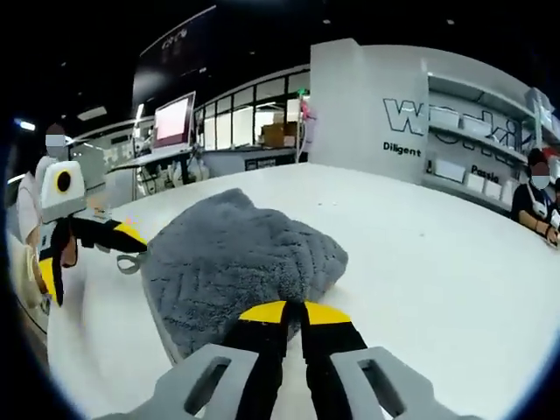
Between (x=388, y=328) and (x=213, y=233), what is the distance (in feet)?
0.611

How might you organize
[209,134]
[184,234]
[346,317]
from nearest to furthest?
[346,317] → [184,234] → [209,134]

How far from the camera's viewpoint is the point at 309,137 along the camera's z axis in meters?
2.483

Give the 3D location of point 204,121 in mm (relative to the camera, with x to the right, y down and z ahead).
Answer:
(-2816, -3172, 4952)

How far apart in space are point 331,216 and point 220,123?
559.8cm

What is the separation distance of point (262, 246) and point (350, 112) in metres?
2.607

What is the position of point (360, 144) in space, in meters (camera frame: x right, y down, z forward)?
(0.950, -1.001, 2.249)

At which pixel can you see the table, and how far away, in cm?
(437, 262), 21.1 cm

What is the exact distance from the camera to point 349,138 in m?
2.287

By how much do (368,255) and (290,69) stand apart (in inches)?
155.47

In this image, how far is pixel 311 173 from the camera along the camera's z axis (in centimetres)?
78.2

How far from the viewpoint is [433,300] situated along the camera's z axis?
150 mm

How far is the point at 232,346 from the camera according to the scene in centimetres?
6.1

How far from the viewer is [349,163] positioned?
95.01 inches

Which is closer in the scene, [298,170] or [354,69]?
[298,170]

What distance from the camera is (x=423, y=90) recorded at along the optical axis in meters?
1.467

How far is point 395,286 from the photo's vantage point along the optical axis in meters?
0.181
